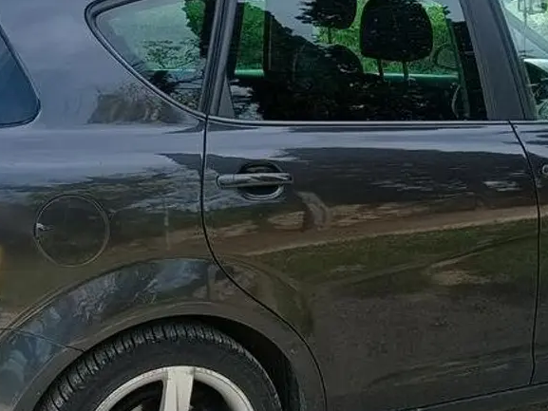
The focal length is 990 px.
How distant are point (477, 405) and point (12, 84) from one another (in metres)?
1.73

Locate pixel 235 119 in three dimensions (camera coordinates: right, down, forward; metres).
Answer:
(-0.10, -0.24, 2.75)

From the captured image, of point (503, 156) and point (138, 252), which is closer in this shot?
point (138, 252)

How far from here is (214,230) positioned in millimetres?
2629

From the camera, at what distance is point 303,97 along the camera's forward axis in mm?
2862

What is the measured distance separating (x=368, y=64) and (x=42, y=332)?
4.07 feet

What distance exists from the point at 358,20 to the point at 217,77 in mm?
514

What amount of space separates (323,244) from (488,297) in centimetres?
62

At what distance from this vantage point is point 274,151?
2726mm

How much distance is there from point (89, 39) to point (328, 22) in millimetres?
723

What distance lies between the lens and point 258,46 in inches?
112

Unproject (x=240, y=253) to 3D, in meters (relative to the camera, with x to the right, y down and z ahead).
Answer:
(-0.09, 0.13, 2.66)

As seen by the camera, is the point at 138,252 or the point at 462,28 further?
the point at 462,28

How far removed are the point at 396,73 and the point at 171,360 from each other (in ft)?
3.61

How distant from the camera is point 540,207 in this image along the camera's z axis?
120 inches

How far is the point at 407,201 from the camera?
286 centimetres

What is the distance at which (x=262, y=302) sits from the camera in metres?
2.72

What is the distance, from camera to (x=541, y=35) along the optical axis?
3.45 metres

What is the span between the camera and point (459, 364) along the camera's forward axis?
10.0ft

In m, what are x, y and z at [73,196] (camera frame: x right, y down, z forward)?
(-0.49, -0.02, 2.50)
